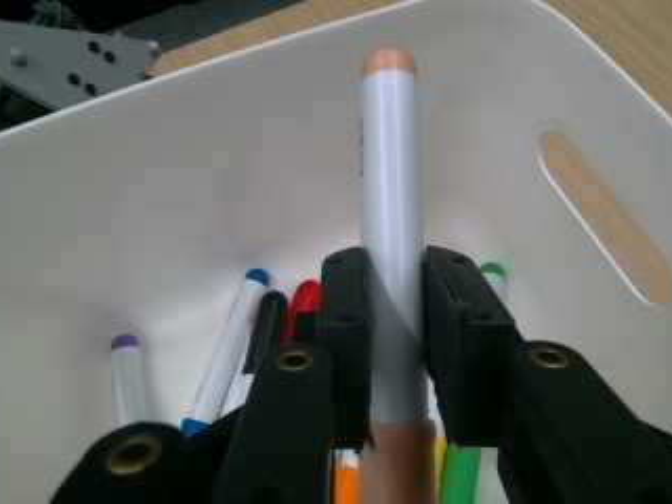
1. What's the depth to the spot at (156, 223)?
215 mm
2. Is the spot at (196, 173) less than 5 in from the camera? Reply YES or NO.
NO
